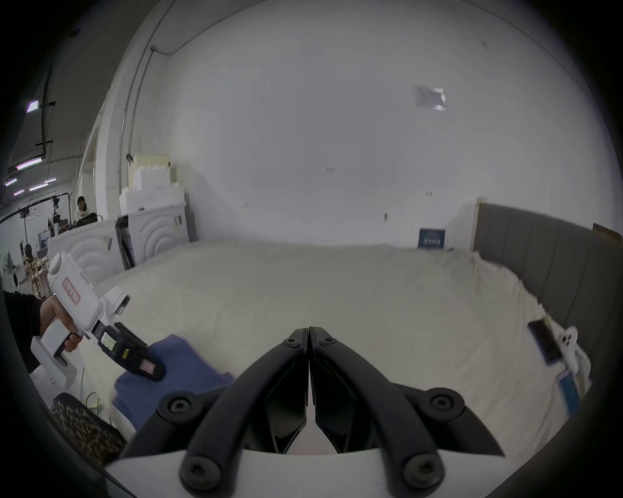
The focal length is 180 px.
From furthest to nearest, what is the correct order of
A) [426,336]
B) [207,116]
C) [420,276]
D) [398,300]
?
[207,116]
[420,276]
[398,300]
[426,336]

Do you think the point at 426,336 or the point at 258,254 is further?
the point at 258,254

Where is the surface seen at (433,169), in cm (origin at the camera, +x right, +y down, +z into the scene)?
(72.5, -47.8, 87.2)

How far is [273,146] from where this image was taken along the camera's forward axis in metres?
1.107

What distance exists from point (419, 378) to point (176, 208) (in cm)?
174.5

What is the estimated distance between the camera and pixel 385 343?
0.353 m

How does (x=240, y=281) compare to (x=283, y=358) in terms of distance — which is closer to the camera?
(x=283, y=358)

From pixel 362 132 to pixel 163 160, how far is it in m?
1.664

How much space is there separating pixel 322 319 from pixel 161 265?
37.39 inches

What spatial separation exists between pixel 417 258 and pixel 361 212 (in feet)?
1.433

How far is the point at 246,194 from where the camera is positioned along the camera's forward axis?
1.264 meters

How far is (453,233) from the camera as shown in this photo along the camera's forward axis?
935 mm

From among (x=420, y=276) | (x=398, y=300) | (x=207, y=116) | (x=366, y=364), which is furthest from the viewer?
(x=207, y=116)

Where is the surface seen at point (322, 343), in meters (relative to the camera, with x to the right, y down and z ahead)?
(0.005, 0.047, 0.084)

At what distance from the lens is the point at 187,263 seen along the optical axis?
834 millimetres

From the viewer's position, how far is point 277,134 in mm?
1070

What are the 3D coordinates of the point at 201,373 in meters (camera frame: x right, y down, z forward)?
(-0.214, 0.241, 0.263)

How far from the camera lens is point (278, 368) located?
6.5 cm

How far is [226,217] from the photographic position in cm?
137.0

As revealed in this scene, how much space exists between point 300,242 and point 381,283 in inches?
28.57

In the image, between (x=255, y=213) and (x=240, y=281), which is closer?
(x=240, y=281)

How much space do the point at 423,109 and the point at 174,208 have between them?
6.327 feet

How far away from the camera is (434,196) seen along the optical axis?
0.918 meters
